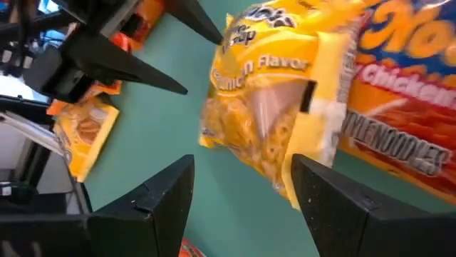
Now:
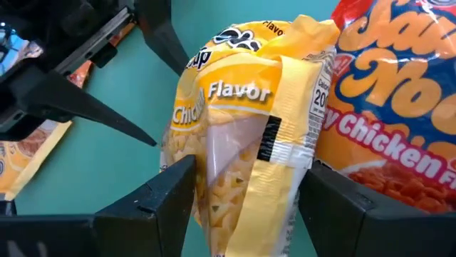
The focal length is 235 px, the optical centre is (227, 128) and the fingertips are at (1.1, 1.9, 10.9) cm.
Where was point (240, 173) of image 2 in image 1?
[285, 124]
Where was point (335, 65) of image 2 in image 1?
[358, 28]
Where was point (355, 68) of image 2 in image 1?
[374, 22]
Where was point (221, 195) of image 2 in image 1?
[274, 140]
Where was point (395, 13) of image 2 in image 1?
out of view
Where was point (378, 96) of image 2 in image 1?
[396, 44]
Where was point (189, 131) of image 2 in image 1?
[235, 96]
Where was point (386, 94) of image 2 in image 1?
[403, 41]
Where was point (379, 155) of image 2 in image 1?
[400, 95]
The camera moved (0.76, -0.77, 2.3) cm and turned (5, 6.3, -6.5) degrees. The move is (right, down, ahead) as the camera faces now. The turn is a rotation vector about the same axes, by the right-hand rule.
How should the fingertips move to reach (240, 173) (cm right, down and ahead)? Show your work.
Match in image 1: (285, 124)
Lens distortion: small
With the camera's turn undone = (285, 124) rotated by (-5, -6.3, 6.5) degrees = (257, 149)
Disparity in y = 149 - 173 = -24 px
Pixels from centre = 149 - 128 = 21 px
Depth = (focal length * move down - pixels from centre * move ahead) / disparity = (235 * (-0.77) - 21 * 2.3) / (-24) = (-180.95 - 48.3) / (-24) = -229.25 / (-24) = 9.6 cm
Right of the camera = (x - centre x) * depth / focal length = (240 - 227) * 9.6 / 235 = 0.5 cm
Down from the camera = (y - centre y) * depth / focal length = (173 - 128) * 9.6 / 235 = 1.8 cm
Offset = (right, down, depth) - fingertips = (0.5, 1.8, 9.6) - (1.1, 1.9, 10.9) = (-0.6, -0.1, -1.3) cm
Would the fingertips close on that exact spot? yes
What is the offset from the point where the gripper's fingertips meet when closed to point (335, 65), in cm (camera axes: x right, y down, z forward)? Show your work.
Match in image 1: (358, 28)
Lens distortion: small
With the camera's turn undone = (358, 28) rotated by (-5, -6.3, 6.5) degrees = (331, 69)
Disparity in x = 331 - 335 = -4 px, too small to triangulate
Depth by eye ≈ 11.1 cm
Right of the camera = (x - centre x) * depth / focal length = (335 - 227) * 11.1 / 235 = 5.1 cm
Down from the camera = (y - centre y) * depth / focal length = (65 - 128) * 11.1 / 235 = -3.0 cm
Offset = (right, down, depth) - fingertips = (5.1, -3.0, 11.1) - (1.1, 1.9, 10.9) = (4.0, -4.9, 0.2) cm
Would the fingertips close on that exact spot? no
